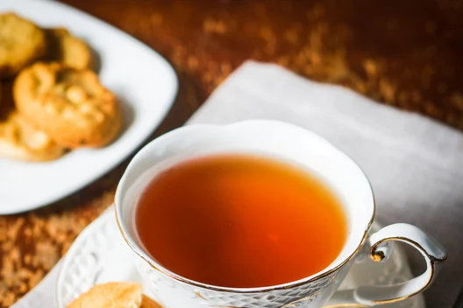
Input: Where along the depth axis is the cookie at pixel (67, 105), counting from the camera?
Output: 45.7cm.
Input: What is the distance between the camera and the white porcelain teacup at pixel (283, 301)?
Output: 32.3cm.
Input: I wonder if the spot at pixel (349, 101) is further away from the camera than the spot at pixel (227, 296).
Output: Yes.
